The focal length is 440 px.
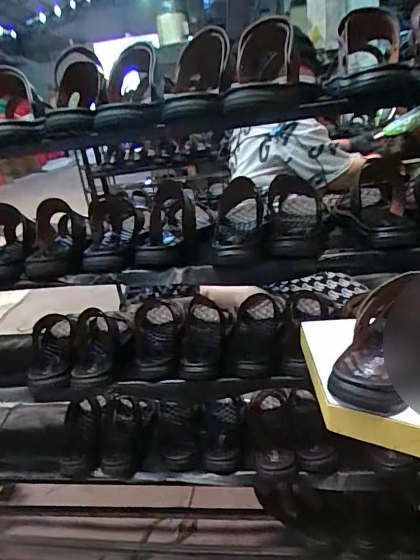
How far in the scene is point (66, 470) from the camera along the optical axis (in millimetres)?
944

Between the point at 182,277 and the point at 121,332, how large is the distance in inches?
12.46

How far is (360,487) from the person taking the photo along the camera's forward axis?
2.773 ft

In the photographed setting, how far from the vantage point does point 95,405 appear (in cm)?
107.8

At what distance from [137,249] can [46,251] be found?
0.687ft

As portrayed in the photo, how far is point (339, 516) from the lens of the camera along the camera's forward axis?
94.2 centimetres

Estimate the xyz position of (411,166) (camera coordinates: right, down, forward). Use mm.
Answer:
(738, -414, 1599)

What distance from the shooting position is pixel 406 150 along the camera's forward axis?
5.274 ft

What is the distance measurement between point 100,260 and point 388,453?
63.5cm

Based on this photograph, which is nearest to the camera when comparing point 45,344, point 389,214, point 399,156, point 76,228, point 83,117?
point 83,117

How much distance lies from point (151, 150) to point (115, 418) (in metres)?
1.391

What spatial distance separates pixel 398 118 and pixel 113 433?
1265mm

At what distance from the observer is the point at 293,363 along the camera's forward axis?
29.85 inches

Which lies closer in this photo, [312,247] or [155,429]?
[312,247]

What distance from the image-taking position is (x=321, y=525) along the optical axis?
0.957 metres

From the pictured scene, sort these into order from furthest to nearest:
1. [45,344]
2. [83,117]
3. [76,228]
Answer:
[45,344]
[76,228]
[83,117]

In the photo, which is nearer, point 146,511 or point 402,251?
point 402,251

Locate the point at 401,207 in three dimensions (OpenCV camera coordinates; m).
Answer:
(0.340, -0.128, 0.774)

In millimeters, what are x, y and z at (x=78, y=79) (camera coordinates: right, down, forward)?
(-233, -355, 773)

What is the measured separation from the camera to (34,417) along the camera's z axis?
1142 millimetres

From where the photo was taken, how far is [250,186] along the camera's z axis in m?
0.793

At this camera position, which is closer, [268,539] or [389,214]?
[389,214]

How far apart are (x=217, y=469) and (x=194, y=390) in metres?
0.197
